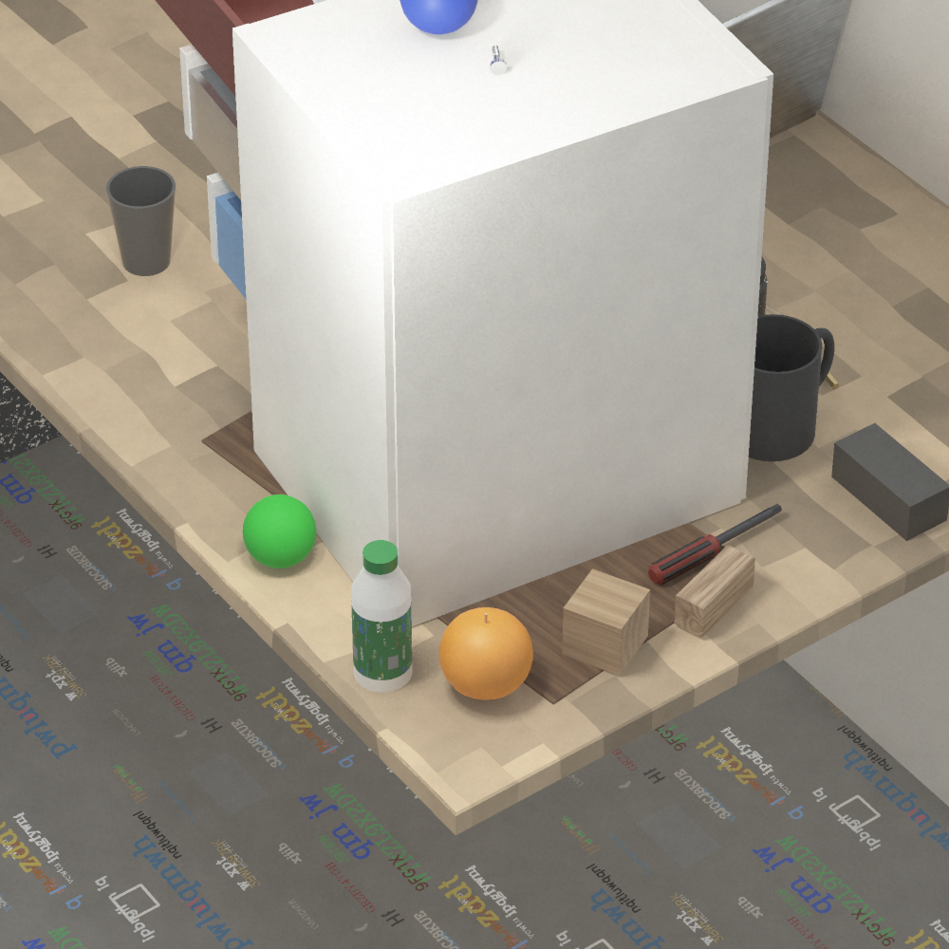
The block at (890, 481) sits 341 cm from the camera.
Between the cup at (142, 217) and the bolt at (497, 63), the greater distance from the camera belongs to the cup.
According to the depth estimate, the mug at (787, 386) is 343 cm from the camera.
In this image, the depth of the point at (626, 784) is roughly 428 cm.
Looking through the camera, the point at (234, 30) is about 318 cm away.
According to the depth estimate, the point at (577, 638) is 327 cm from the camera.
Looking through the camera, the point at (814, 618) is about 333 cm away.
